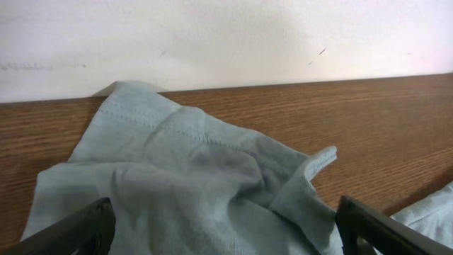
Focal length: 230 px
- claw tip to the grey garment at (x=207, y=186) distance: 3 cm
